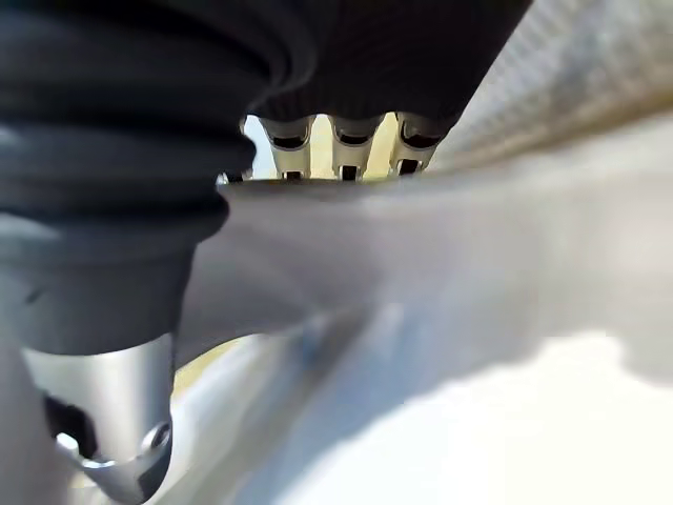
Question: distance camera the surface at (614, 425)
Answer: around 10.3 cm

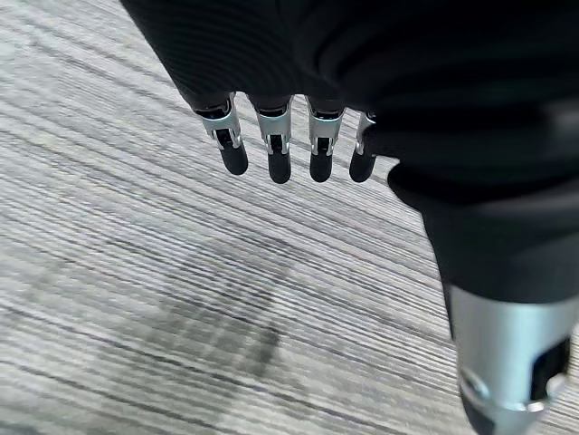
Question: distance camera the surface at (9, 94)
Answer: around 21.4 cm

